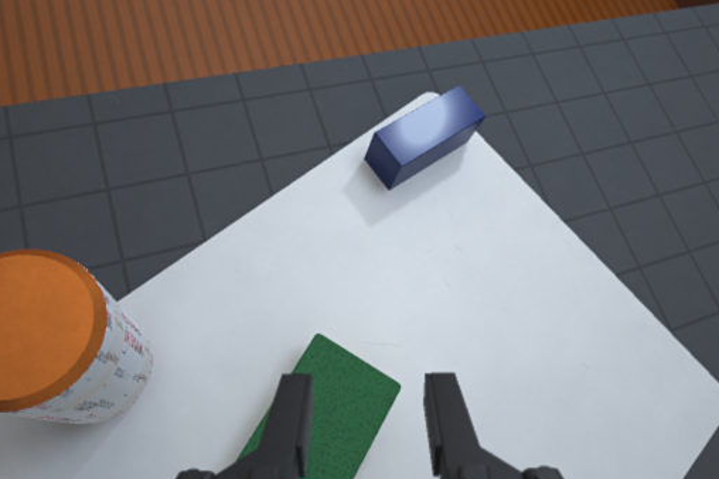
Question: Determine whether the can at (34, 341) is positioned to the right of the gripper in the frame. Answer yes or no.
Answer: no

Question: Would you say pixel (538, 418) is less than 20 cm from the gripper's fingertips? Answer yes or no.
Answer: no

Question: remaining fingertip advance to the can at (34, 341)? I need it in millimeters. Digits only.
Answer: 60

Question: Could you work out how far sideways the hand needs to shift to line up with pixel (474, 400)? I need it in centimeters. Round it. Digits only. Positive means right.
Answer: 7

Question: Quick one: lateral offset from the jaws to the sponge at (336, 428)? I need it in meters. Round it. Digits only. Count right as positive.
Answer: -0.02

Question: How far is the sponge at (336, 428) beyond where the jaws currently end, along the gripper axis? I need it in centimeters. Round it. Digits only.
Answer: 11

